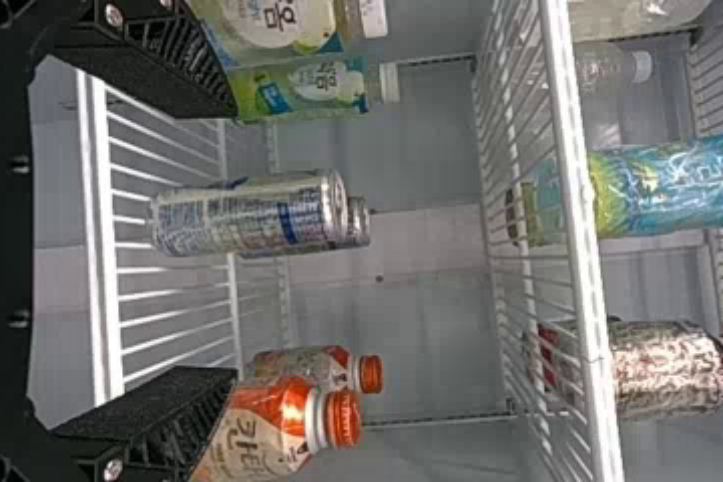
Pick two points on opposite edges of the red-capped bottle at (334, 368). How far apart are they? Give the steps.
Physical size ≈ 13.1 cm
Opposite edges: (252, 363), (382, 371)
Size in pixels = sqrt((382 - 252)^2 + (371 - 363)^2) = 130 px
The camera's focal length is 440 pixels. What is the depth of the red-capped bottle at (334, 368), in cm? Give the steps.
Distance = focal length * physical size / size in pixels = 440 * 13.1 / 130 = 44.3 cm
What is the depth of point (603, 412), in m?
0.23
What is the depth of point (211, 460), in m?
0.28
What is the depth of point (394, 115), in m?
0.60
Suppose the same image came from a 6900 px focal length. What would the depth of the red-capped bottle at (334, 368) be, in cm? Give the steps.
Distance = focal length * physical size / size in pixels = 6900 * 13.1 / 130 = 695.3 cm
